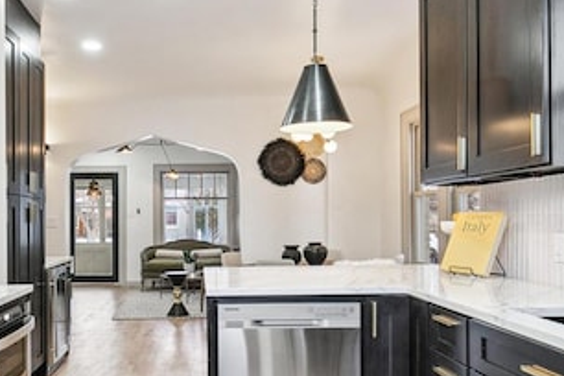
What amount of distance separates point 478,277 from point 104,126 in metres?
5.84

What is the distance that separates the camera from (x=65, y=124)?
7.62 meters

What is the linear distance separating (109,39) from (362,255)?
4117 mm

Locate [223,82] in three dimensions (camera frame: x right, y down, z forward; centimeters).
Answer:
(-71, -122, 707)

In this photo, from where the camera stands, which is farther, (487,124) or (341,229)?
(341,229)

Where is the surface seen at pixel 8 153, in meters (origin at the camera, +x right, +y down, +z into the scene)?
(-1.69, -0.21, 3.51)

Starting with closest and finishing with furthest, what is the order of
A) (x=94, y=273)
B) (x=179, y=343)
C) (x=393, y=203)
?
(x=179, y=343) → (x=393, y=203) → (x=94, y=273)

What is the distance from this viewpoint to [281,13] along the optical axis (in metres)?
4.93

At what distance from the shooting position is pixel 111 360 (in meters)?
4.97

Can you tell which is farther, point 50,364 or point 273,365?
point 50,364

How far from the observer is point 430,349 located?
2428 millimetres

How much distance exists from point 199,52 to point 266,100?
6.87 feet

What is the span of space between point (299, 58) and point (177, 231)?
636 cm

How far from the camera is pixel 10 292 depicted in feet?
7.52

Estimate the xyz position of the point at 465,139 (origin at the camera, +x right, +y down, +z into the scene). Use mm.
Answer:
(767, -199, 2741)

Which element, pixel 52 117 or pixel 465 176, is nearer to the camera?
pixel 465 176

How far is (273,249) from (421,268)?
4.38 meters

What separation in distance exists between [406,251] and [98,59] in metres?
3.74

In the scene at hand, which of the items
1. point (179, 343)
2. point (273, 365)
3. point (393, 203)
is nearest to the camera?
point (273, 365)

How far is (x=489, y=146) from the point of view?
254 cm

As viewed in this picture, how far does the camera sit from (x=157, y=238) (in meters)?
11.6

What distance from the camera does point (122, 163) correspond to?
11.7m

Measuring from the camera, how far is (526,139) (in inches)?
88.9
